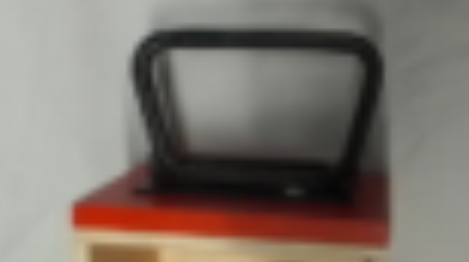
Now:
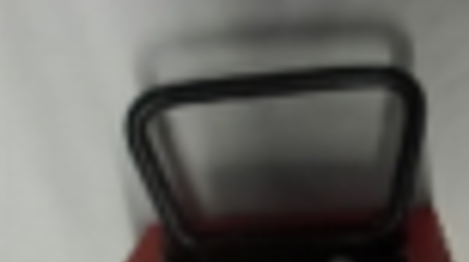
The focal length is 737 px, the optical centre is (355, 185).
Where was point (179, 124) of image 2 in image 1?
[177, 66]
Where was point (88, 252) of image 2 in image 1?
[86, 182]
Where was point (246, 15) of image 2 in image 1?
out of view
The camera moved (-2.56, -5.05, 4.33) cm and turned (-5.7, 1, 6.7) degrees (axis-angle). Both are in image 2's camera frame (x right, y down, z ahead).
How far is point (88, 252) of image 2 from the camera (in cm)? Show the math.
Same point in image 1: (86, 182)
Lens distortion: small
With the camera's turn undone = (86, 182) rotated by (5.7, -1, -6.7) degrees = (68, 141)
Shift in y = 141 - 252 = -111 px
Pixels from centre = 141 - 185 = -44 px
Depth = (focal length * move down - pixels from centre * move ahead) / shift = (737 * (-5.05) - (-44) * 4.33) / (-111) = (-3721.85 - (-190.52)) / (-111) = -3531.33 / (-111) = 31.8 cm
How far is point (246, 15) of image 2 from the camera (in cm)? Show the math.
Same point in image 1: out of view, so can't triangulate
Depth ~ 27.5 cm
